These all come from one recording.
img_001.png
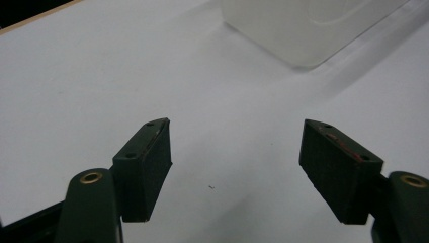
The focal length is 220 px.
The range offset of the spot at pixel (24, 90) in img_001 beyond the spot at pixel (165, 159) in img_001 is 133mm.
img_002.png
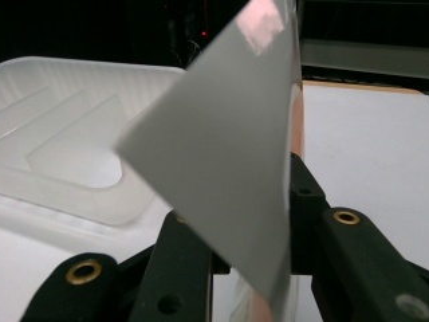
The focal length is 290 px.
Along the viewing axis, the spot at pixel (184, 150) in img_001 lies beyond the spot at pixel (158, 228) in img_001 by 30mm.
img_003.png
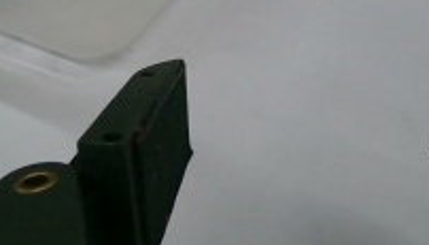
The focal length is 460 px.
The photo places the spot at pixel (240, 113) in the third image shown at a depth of 201mm.
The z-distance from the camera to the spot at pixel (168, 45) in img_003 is 228mm.
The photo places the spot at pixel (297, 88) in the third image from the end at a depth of 191mm.
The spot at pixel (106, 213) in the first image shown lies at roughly 53mm from the camera.
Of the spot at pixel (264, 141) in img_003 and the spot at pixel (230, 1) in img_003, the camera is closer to the spot at pixel (264, 141) in img_003.
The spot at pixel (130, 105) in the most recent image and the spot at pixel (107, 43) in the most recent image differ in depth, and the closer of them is the spot at pixel (130, 105) in the most recent image.
